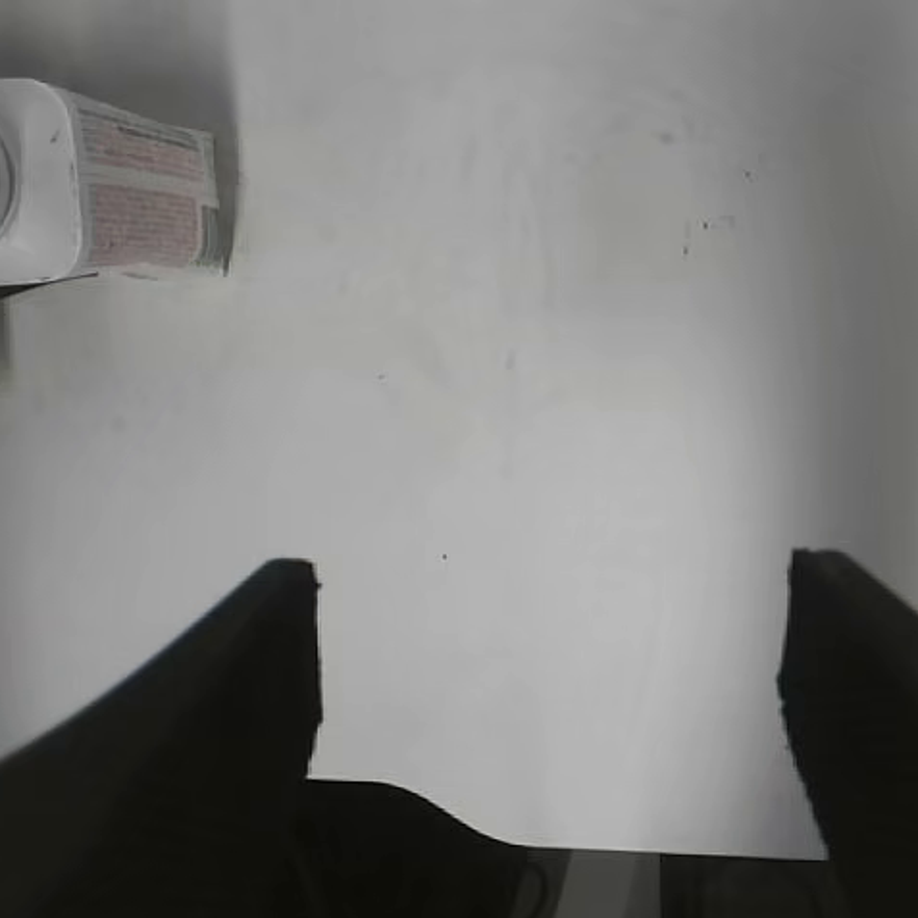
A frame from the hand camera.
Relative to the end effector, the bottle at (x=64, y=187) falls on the left.
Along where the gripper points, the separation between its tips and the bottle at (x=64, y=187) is 17.0 centimetres.
